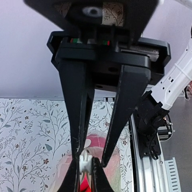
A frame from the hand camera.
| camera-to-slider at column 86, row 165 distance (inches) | 4 |
